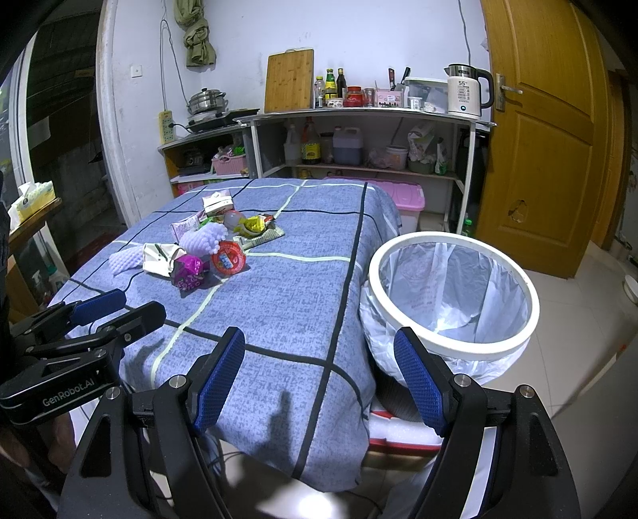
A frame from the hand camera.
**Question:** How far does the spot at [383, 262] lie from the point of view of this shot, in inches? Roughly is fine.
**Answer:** It's roughly 13 inches from the lens.

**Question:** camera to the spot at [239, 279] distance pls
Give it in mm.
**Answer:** Looks like 307 millimetres.

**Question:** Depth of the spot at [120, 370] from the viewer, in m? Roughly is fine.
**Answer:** It's 0.19 metres away.

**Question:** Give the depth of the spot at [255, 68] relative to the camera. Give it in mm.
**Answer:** 1192 millimetres or so.

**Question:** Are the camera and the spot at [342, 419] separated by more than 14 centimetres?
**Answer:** yes

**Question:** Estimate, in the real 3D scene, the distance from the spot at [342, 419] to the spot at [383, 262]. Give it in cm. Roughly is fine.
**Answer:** About 21 centimetres apart.

